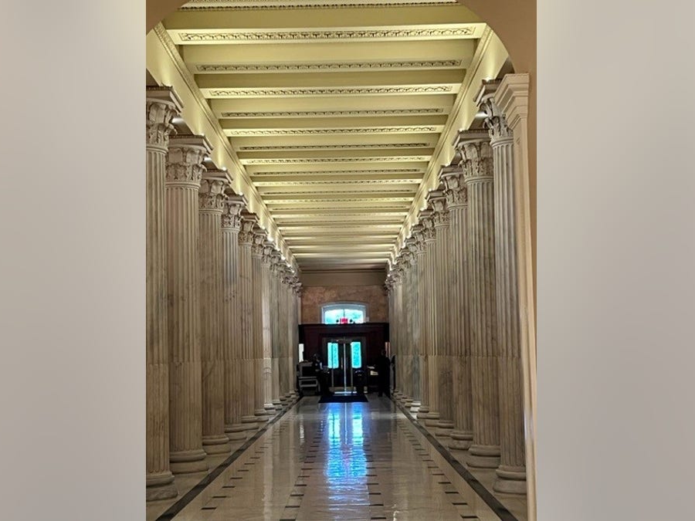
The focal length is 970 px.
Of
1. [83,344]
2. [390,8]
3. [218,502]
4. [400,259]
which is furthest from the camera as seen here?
[400,259]

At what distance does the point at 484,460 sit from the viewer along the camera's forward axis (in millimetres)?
13528

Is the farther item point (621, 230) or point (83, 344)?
point (83, 344)

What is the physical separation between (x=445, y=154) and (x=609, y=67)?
16.5 metres

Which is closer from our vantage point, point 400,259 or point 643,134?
point 643,134

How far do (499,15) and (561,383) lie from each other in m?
5.34

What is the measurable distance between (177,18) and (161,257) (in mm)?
3411

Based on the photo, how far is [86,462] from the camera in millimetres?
3496

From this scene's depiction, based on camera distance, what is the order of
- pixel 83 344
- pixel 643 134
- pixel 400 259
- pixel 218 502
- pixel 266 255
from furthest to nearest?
1. pixel 400 259
2. pixel 266 255
3. pixel 218 502
4. pixel 83 344
5. pixel 643 134

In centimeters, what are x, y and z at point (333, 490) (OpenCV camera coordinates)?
(-17, 277, 1173)

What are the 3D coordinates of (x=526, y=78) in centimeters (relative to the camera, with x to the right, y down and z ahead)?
(155, -158, 843)

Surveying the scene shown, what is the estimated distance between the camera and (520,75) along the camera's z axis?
27.7ft

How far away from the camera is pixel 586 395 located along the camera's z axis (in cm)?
331

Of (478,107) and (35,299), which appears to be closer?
(35,299)

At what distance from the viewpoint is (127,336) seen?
403 centimetres

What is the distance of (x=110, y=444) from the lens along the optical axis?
149 inches

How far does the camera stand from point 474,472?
43.1ft

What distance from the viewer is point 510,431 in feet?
37.5

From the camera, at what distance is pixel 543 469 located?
400 centimetres

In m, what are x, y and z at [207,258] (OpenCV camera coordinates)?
(-2.47, -0.04, 17.14)

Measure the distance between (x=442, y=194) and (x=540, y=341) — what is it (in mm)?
15923

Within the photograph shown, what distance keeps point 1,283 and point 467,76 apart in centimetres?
1318

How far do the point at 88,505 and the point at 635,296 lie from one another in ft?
6.73
